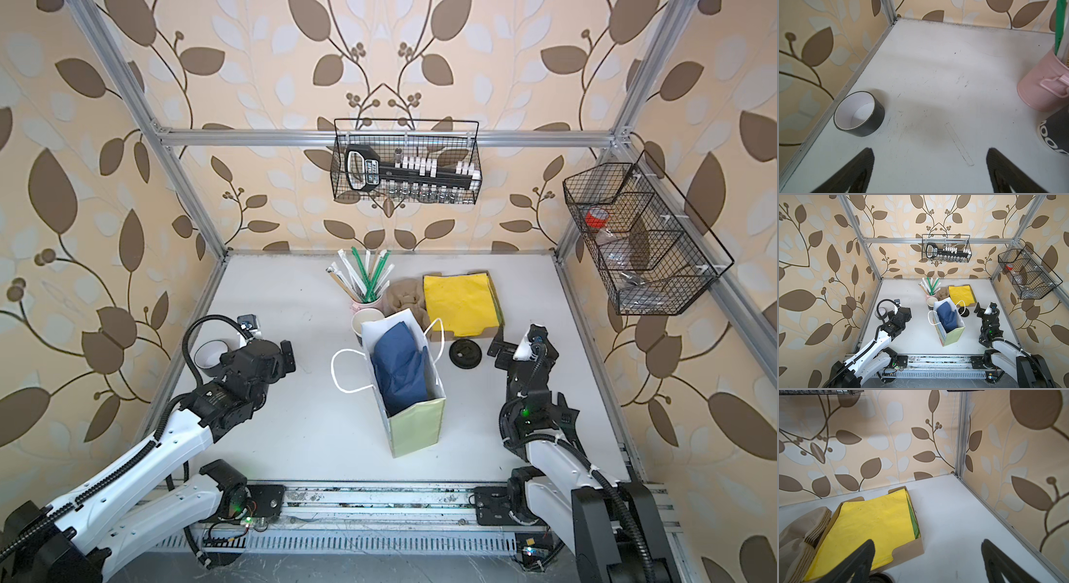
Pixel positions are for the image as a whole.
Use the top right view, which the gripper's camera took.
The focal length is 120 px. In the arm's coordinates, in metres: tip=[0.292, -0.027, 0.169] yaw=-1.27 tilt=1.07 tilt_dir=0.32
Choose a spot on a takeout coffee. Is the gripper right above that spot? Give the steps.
Takeout coffee: pixel (1062, 132)
Where the gripper would land: (931, 167)
Error right in the picture ≈ 0.218 m
Error up in the picture ≈ 0.041 m
Picture right, in the arm's axes = (cos(yaw), sin(yaw)) = (cos(-1.27), sin(-1.27)) = (0.296, -0.955)
Picture up, in the arm's axes = (-sin(yaw), cos(yaw)) = (0.955, 0.296)
Move = error right * picture right + error up * picture up = 0.218 * (0.296, -0.955) + 0.041 * (0.955, 0.296) = (0.104, -0.196) m
Goal = tip + move = (0.292, -0.027) + (0.104, -0.196) = (0.396, -0.223) m
Distance to move = sqrt(0.104^2 + (-0.196)^2) = 0.222 m
Lined up (within 0.02 m)? 0.222 >= 0.02, so no
